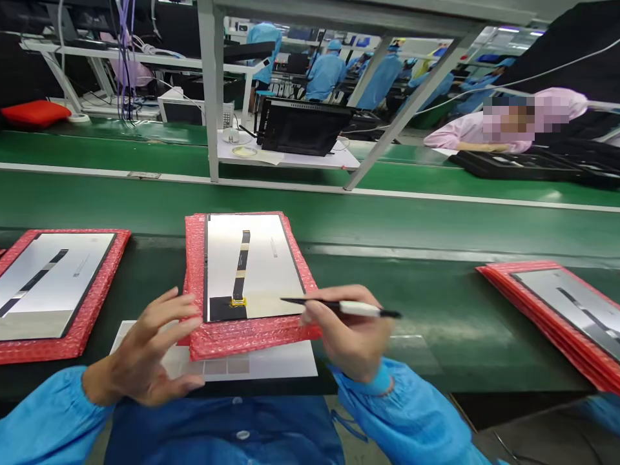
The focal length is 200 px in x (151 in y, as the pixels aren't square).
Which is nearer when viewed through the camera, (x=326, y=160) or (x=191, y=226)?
(x=191, y=226)

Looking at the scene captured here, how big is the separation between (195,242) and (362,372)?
11.77 inches

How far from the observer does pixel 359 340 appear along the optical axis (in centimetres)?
21.7

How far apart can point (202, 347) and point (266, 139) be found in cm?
69.9

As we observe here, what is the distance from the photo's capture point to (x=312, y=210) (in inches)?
30.49

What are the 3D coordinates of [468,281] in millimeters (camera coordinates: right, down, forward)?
(362, 156, 635)

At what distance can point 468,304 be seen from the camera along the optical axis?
0.580 metres

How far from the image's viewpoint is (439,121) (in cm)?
460.5

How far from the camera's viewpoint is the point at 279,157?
0.648m

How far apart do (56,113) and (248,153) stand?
3.017ft

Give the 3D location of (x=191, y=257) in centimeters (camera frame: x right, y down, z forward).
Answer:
(-18.9, 5.4, 29.6)

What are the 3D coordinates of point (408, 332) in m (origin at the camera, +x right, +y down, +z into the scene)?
(0.176, 0.251, 0.472)

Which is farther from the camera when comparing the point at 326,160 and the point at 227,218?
the point at 326,160

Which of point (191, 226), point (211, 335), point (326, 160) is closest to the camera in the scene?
point (211, 335)

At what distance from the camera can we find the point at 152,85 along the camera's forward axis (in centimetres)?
237.6

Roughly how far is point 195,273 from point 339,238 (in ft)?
1.330

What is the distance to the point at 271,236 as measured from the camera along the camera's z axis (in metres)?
0.375

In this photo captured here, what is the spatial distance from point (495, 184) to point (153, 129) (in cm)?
180.8

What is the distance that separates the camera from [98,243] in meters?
0.305

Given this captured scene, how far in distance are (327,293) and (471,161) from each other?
4.526 ft

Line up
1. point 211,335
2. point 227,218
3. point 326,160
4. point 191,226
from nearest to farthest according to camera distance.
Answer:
point 211,335 < point 191,226 < point 227,218 < point 326,160

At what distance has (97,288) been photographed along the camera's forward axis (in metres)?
0.260
